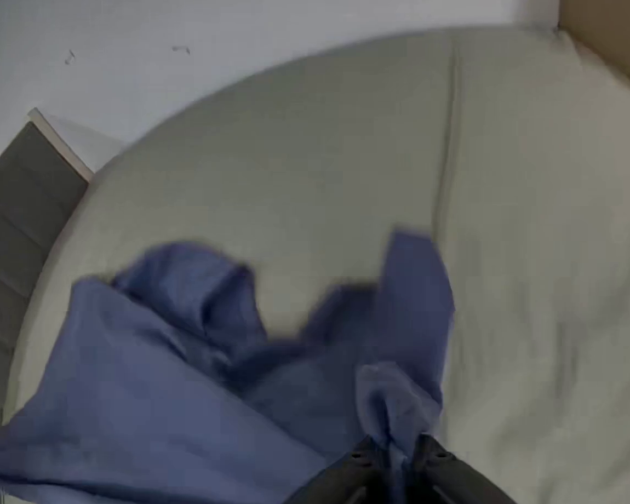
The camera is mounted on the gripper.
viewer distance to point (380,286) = 22 cm
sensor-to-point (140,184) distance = 59 cm
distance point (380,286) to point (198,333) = 16 cm
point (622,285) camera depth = 15 cm
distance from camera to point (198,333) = 26 cm
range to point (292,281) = 26 cm
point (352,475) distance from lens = 7 cm
